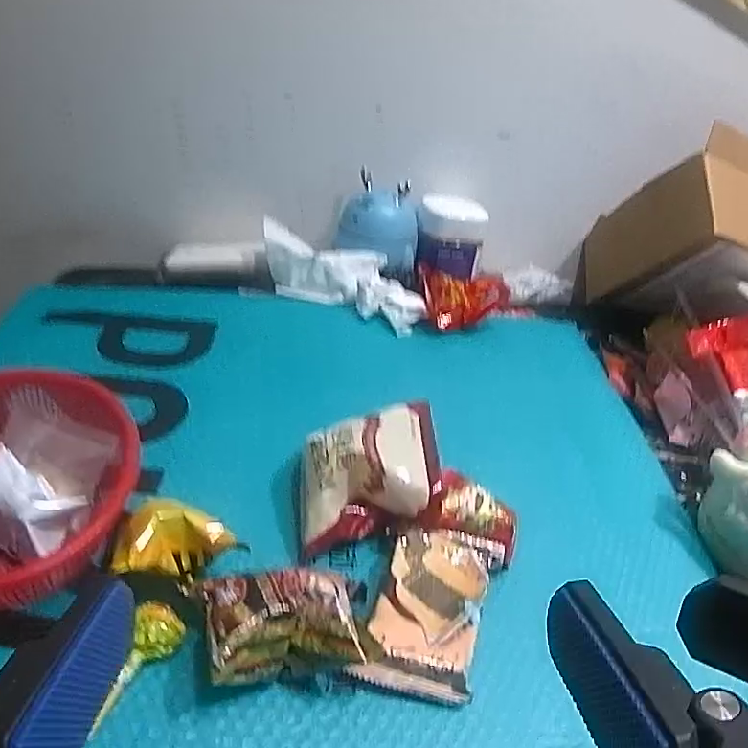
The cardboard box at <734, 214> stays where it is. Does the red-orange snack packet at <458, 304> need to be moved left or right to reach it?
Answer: right
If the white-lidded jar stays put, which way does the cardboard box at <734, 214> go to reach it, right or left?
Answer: left
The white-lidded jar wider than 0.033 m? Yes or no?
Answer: Yes
